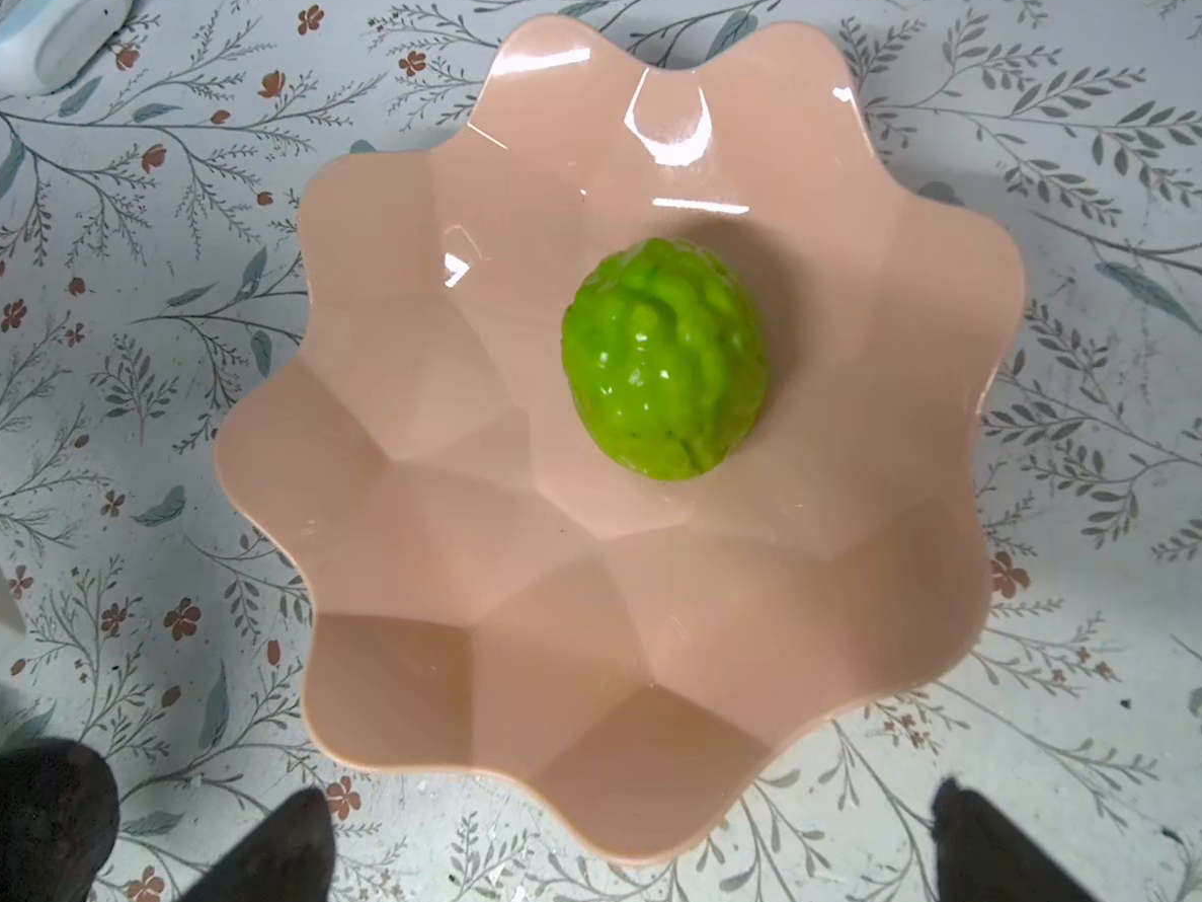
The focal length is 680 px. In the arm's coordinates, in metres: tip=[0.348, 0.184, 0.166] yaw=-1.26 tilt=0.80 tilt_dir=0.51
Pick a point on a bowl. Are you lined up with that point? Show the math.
Bowl: pixel (588, 629)
Going straight down, the gripper lands at: (705, 751)
Error right in the picture ≈ -0.043 m
Error up in the picture ≈ 0.034 m
Picture right, in the arm's axes = (cos(yaw), sin(yaw)) = (cos(-1.26), sin(-1.26)) = (0.306, -0.952)
Picture up, in the arm's axes = (-sin(yaw), cos(yaw)) = (0.952, 0.306)
Move = error right · picture right + error up · picture up = -0.043 · (0.306, -0.952) + 0.034 · (0.952, 0.306) = (0.019, 0.051) m
Target = tip + move = (0.348, 0.184) + (0.019, 0.051) = (0.367, 0.235) m
Distance to move = √(0.019² + 0.051²) = 0.054 m
Lined up (within 0.02 m)? 0.054 ≥ 0.02, so no
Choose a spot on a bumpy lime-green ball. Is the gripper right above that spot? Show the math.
Bumpy lime-green ball: pixel (663, 325)
Going straight down, the gripper lands at: (705, 751)
Error right in the picture ≈ -0.007 m
Error up in the picture ≈ 0.110 m
Picture right, in the arm's axes = (cos(yaw), sin(yaw)) = (cos(-1.26), sin(-1.26)) = (0.306, -0.952)
Picture up, in the arm's axes = (-sin(yaw), cos(yaw)) = (0.952, 0.306)
Move = error right · picture right + error up · picture up = -0.007 · (0.306, -0.952) + 0.110 · (0.952, 0.306) = (0.103, 0.040) m
Target = tip + move = (0.348, 0.184) + (0.103, 0.040) = (0.451, 0.224) m
Distance to move = √(0.103² + 0.040²) = 0.110 m
Lined up (within 0.02 m)? 0.110 ≥ 0.02, so no
